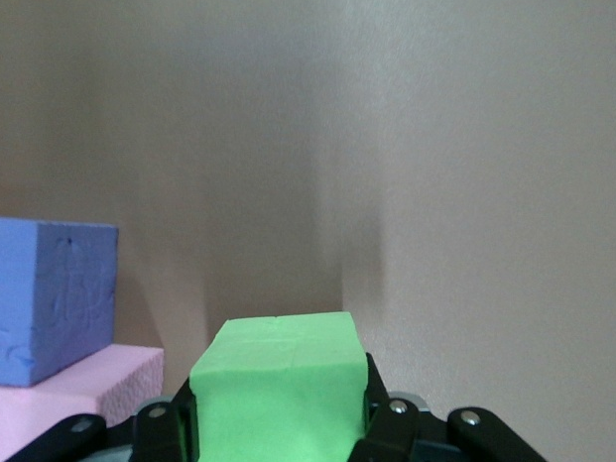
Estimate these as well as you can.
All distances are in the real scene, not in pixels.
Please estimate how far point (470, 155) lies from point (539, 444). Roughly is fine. About 15 centimeters apart.
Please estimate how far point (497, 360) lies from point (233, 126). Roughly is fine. About 18 centimeters apart.
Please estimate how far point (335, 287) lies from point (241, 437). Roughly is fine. About 9 centimeters apart.
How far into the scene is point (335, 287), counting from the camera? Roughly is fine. 20 centimeters, roughly.
